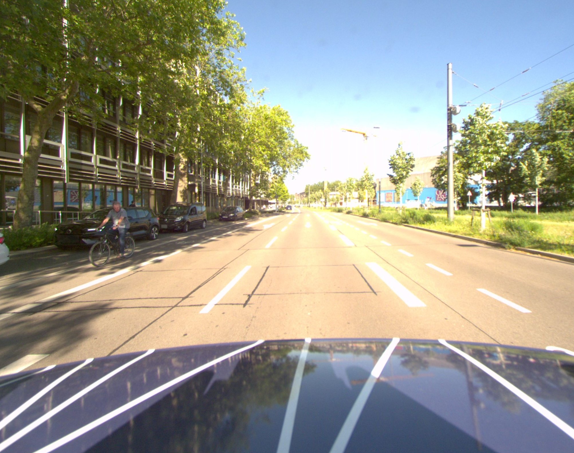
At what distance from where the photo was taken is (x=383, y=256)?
26.3ft

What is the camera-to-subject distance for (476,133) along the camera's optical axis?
9832 mm

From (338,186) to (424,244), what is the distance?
129 feet

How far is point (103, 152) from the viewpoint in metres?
24.5

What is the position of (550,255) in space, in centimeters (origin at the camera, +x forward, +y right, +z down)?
(652, 714, 78)

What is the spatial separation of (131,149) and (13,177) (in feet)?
40.6

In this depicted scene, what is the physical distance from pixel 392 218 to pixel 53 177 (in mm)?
22660

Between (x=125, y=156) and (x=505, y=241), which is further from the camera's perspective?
(x=125, y=156)

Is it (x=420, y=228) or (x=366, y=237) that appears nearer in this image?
(x=366, y=237)

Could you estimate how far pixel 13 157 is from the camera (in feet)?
50.3

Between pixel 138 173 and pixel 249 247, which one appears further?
pixel 138 173

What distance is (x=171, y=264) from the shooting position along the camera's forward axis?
27.3ft

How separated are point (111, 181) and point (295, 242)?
806 inches

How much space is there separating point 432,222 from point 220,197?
35092mm

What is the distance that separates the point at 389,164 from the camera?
20.7 metres

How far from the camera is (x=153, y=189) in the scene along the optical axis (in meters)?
30.5

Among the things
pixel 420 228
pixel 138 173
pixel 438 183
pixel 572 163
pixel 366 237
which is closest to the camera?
pixel 366 237

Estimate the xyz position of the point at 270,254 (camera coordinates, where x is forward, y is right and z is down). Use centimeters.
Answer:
(905, -51, 94)

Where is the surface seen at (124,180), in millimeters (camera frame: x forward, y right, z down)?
(25444, -14978, -4357)

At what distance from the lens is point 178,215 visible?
54.4ft

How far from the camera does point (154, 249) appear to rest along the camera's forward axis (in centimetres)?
1127

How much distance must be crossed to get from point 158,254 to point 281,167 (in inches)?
1465

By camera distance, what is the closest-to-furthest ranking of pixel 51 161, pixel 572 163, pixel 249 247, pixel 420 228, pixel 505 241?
1. pixel 505 241
2. pixel 249 247
3. pixel 420 228
4. pixel 51 161
5. pixel 572 163
